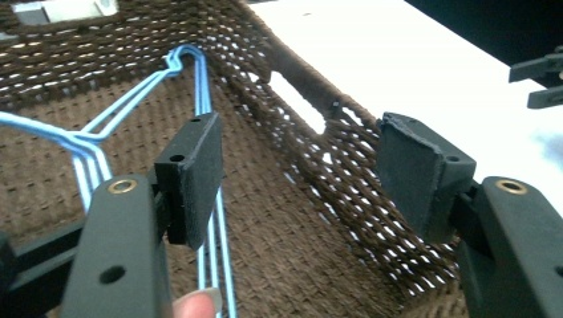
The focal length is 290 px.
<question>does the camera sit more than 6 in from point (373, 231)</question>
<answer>yes</answer>
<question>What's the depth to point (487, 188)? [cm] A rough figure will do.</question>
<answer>7 cm</answer>
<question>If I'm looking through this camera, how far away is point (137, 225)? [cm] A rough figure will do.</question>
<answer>6 cm</answer>
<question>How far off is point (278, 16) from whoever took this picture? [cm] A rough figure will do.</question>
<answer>54 cm</answer>
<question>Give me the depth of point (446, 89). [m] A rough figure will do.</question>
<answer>0.46 m</answer>
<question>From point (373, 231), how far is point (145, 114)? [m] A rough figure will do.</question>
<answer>0.25 m</answer>
